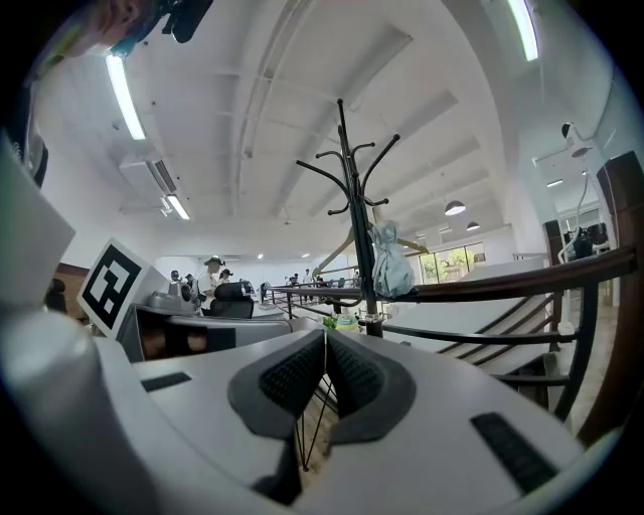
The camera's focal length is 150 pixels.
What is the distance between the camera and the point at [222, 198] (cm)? Roughly 346.2 cm
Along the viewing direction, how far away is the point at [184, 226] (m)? Roughly 3.579 m
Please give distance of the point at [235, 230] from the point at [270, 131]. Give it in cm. Roughly 329.3 cm
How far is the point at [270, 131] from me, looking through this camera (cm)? Roughly 202.8 cm
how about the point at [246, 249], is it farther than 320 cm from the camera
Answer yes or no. Yes
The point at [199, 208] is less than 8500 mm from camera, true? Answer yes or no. Yes
